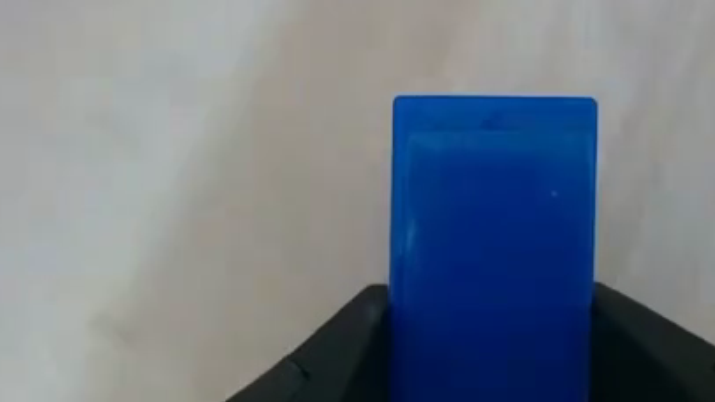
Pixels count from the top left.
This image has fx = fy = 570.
The gripper, to aim squarely at the blue block seen at [492, 279], must move in the image up.
